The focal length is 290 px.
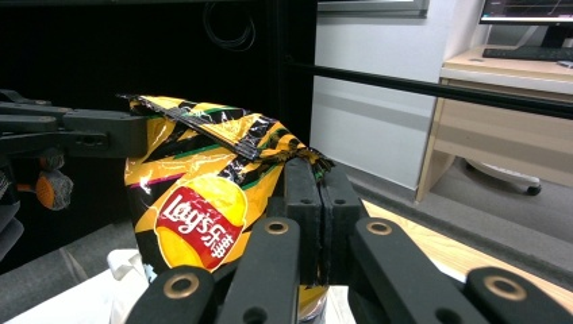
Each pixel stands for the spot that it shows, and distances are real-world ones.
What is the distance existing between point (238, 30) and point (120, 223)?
45.13 inches

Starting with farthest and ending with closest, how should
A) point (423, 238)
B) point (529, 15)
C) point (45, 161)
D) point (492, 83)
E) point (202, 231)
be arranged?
point (529, 15) → point (492, 83) → point (423, 238) → point (45, 161) → point (202, 231)

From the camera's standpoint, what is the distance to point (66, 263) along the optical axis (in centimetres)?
128.0

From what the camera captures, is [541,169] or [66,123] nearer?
[66,123]

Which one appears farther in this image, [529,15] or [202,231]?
[529,15]

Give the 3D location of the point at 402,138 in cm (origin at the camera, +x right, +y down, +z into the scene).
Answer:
(59.8, -12.1, 151.0)

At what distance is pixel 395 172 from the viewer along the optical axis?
161.3cm

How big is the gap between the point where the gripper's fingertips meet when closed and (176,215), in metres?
0.078

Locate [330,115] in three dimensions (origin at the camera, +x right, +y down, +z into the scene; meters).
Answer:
(0.265, -0.276, 1.750)

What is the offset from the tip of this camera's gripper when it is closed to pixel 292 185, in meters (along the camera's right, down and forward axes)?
(-0.007, 0.001, -0.014)

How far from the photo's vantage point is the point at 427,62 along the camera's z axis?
1270mm

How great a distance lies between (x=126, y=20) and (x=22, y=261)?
3.589 ft

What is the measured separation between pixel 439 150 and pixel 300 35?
0.876 meters

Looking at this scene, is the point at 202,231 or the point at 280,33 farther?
the point at 280,33

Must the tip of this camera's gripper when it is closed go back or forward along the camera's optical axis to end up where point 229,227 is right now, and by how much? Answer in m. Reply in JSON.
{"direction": "forward", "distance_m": 0.033}

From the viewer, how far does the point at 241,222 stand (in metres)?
0.147

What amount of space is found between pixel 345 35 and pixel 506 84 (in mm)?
729

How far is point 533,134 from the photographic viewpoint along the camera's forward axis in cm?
116.3

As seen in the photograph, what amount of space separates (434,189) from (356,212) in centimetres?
180.9

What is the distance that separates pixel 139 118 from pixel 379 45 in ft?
4.642

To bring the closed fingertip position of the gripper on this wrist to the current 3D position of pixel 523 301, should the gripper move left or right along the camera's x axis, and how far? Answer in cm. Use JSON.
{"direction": "right", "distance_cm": 3.3}

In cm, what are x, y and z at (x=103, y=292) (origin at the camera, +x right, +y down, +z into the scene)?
(-26.7, 19.1, 42.6)

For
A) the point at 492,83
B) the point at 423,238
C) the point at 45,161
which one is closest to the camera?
the point at 45,161

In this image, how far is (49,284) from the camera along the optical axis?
1.194 m

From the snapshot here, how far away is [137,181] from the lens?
0.537 feet

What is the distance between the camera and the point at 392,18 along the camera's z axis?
1289 mm

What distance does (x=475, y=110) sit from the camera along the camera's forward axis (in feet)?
4.157
